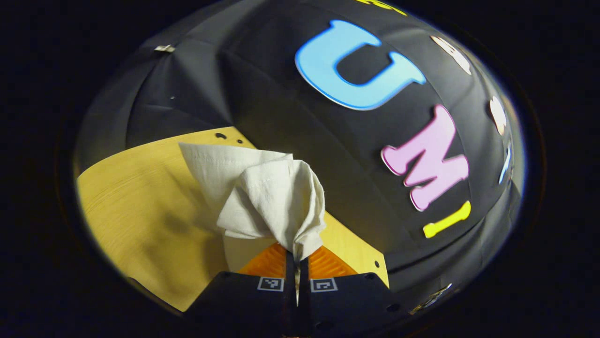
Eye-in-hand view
- What's the distance from my viewpoint to point x=229, y=72 in inches? Answer in JSON.
- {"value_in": 16.3}
- What's the distance from my viewpoint to point x=228, y=222 in inches? Answer in JSON.
- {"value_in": 4.8}
- What's the distance from my viewpoint to point x=373, y=83 in inches? Answer in JSON.
- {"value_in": 10.3}
- What's the distance from my viewpoint to point x=217, y=249 in inches? Answer in JSON.
- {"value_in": 8.2}
- What's the distance from my viewpoint to point x=365, y=125 in inches? Answer in JSON.
- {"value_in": 13.6}
- What's the distance from my viewpoint to point x=184, y=227 in inches? Answer in JSON.
- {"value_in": 7.4}
- How far off is point x=384, y=80 from whoever took this picture in inches? Answer in JSON.
- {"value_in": 9.5}
- What is the direct line distance between point x=228, y=222 and point x=384, y=80 in inches? Answer in JSON.
- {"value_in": 16.1}
